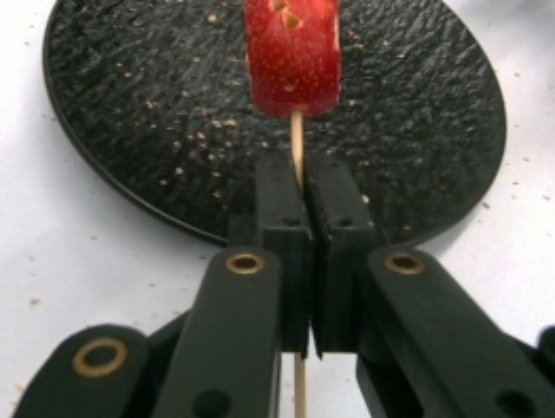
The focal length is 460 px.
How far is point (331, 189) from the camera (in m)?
0.09
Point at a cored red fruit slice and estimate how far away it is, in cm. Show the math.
Location: (291, 9)
Edge pixels: (246, 49), (337, 45)
Apparent span = sqrt((337 - 246)^2 + (49 - 45)^2) = 91 px
Actual span: about 1.8 cm
Depth = focal length * actual span / apparent span = 460 * 1.8 / 91 = 9.1 cm
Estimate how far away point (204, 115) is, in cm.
19.4
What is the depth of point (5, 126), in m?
0.19
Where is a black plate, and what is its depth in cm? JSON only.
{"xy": [145, 71], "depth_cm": 20.1}
